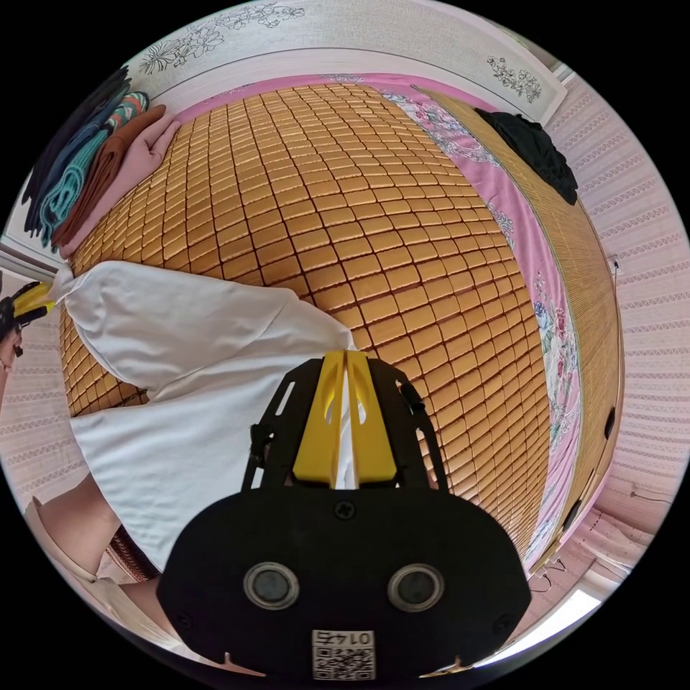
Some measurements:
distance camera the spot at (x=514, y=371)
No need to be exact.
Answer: About 9 in
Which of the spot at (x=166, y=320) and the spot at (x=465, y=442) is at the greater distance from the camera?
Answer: The spot at (x=465, y=442)
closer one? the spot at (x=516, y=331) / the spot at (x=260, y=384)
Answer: The spot at (x=260, y=384)
